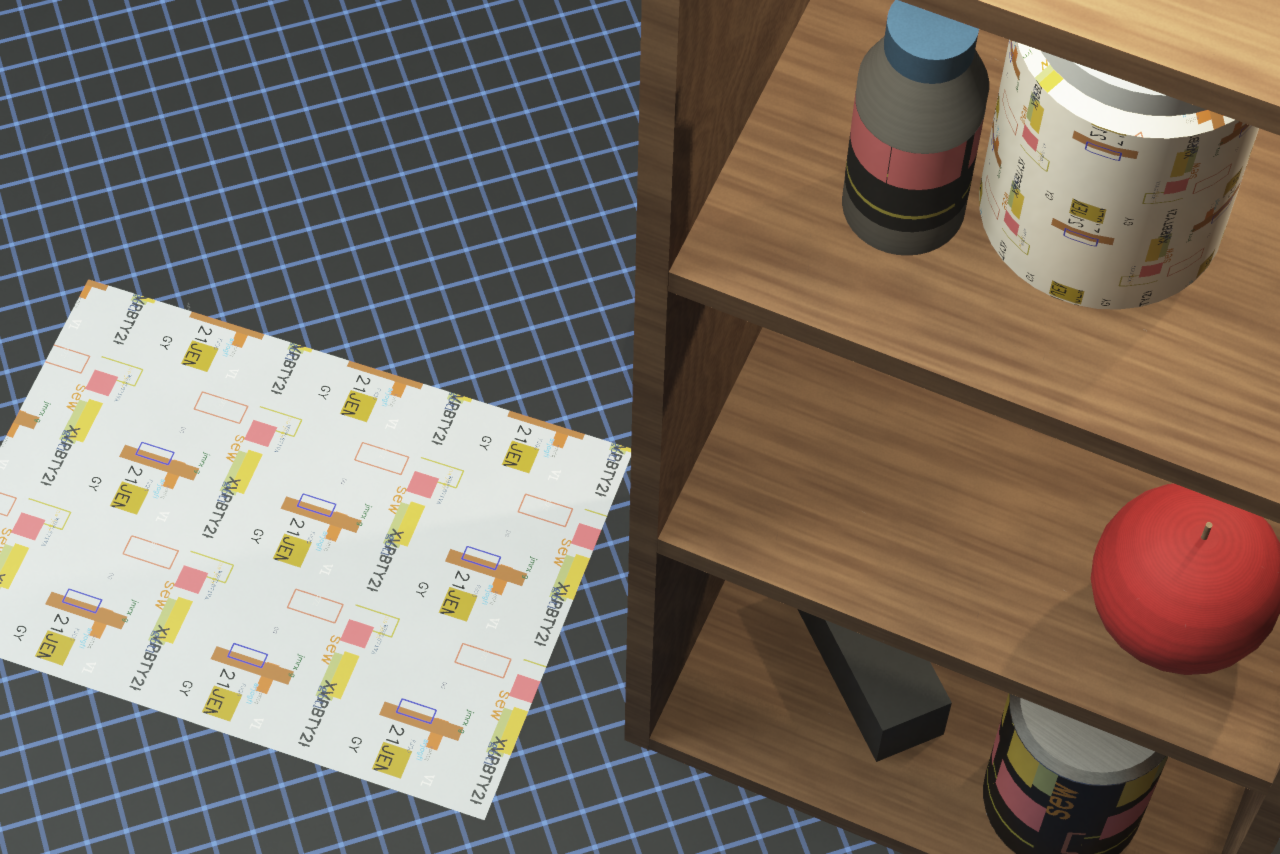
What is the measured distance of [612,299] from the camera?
1.526 m

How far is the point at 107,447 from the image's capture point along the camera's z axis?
1.479 meters

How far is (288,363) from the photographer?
1504mm

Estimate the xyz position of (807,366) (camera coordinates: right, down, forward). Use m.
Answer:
(0.071, -0.026, 1.258)

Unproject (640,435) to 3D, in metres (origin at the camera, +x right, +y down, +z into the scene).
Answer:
(0.000, 0.003, 1.148)

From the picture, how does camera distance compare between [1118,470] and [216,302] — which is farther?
[216,302]

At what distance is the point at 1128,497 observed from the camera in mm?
1229

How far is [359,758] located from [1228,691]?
1.400 ft

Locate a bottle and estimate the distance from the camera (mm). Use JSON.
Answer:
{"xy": [914, 132], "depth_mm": 982}

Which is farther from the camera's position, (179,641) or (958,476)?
(179,641)

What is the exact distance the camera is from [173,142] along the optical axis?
157.1cm

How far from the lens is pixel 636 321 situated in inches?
42.40

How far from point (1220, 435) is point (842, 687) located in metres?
0.418

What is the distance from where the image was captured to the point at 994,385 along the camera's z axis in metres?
1.019

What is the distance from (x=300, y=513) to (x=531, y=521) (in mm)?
114

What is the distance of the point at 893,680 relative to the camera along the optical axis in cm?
136.9

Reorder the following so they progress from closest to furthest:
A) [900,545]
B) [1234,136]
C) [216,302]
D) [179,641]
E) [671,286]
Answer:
1. [1234,136]
2. [671,286]
3. [900,545]
4. [179,641]
5. [216,302]

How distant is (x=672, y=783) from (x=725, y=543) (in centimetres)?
21.6
